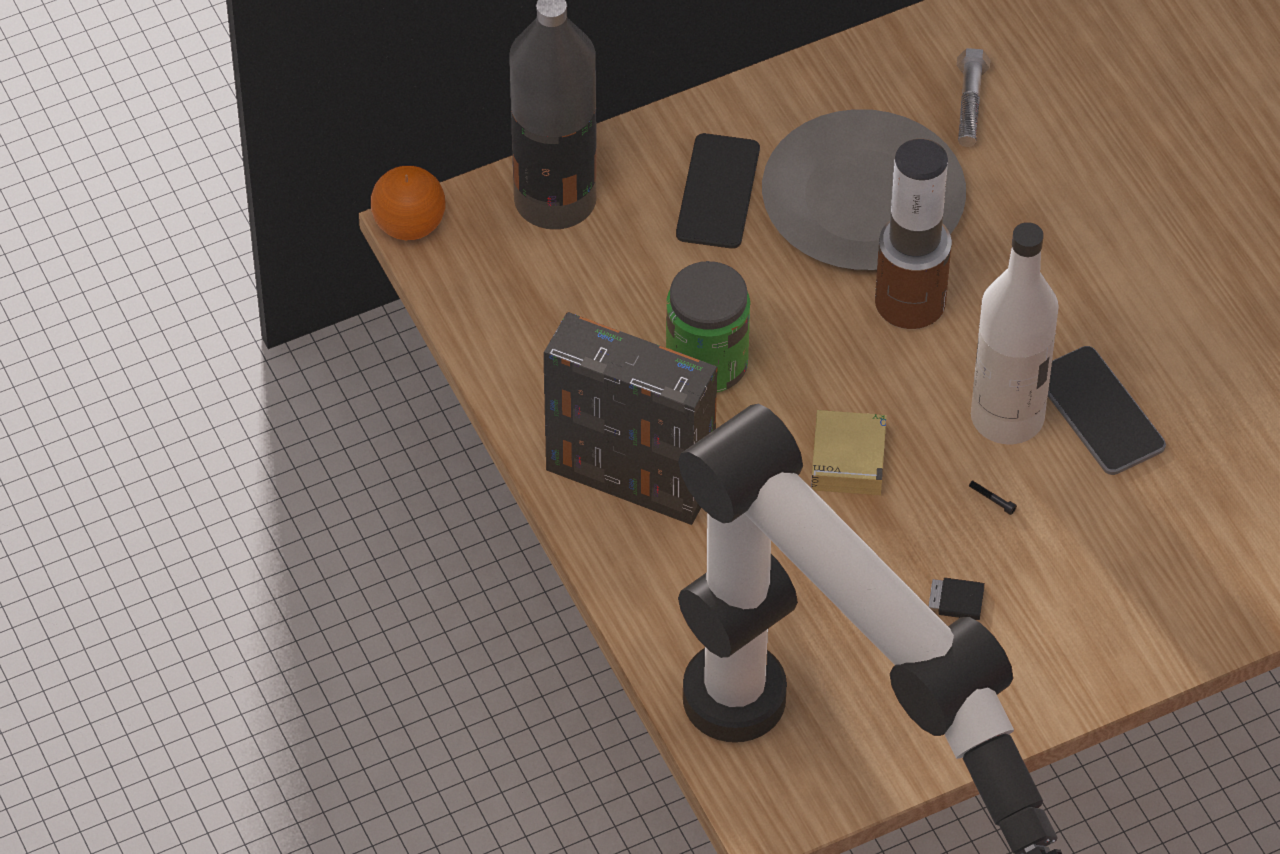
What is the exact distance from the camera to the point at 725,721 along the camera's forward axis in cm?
458.5

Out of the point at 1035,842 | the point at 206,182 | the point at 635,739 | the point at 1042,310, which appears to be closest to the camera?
the point at 1035,842

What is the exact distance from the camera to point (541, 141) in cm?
486.0

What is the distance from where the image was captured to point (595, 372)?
4.620 m

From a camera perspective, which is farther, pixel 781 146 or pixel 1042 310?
pixel 781 146

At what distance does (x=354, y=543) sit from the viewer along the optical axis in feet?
18.047

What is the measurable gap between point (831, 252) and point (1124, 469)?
398 millimetres

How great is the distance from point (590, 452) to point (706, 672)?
0.285m

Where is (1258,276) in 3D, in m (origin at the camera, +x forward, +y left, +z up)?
(4.944, -0.647, 0.158)

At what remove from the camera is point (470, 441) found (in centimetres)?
558.5

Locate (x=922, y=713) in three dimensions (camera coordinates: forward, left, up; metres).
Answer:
(4.341, -0.260, -0.263)

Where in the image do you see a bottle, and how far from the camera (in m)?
[1015, 345], 4.681 m

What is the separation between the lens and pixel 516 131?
16.006 feet

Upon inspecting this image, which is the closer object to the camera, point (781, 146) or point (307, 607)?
point (781, 146)

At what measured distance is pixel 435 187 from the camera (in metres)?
4.932

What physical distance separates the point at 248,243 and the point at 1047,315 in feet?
4.605

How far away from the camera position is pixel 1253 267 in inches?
194.92

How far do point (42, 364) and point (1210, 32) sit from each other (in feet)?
4.833
